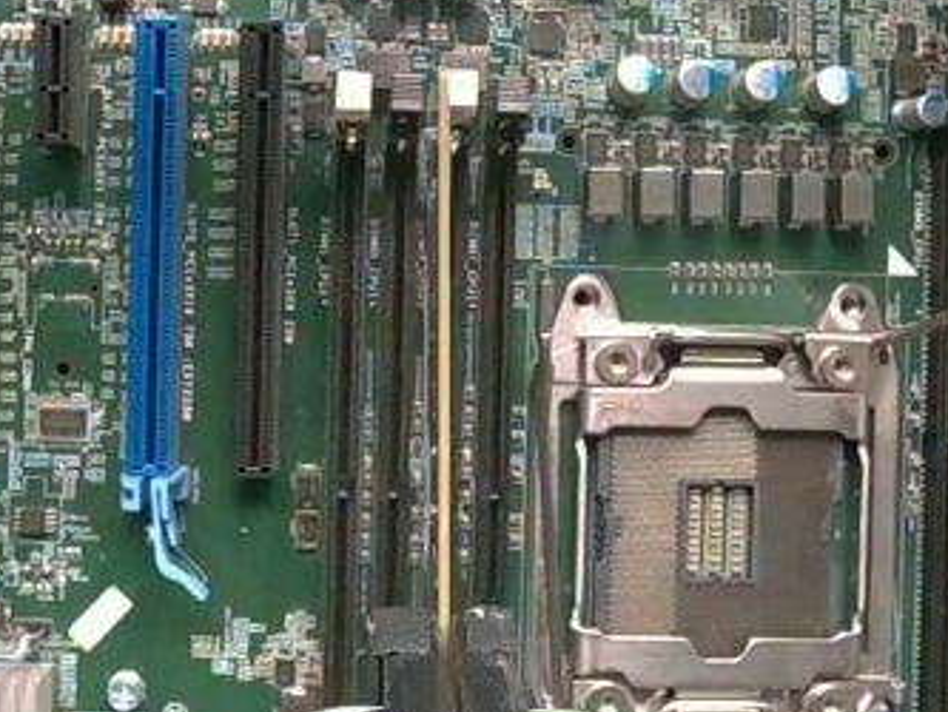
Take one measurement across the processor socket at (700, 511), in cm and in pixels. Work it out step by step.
Real size: about 7.4 cm
Endpoints: (548, 505), (898, 519)
Size in the image = sqrt((898 - 548)^2 + (519 - 505)^2) = 350 px
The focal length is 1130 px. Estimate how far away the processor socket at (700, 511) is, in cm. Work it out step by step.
Distance = focal length * real size / size in the image = 1130 * 7.4 / 350 = 23.9 cm
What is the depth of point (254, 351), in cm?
22.4
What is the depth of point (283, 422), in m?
0.231
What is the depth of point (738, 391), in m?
0.227
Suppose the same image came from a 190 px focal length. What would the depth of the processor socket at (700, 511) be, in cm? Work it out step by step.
Distance = focal length * real size / size in the image = 190 * 7.4 / 350 = 4.0 cm
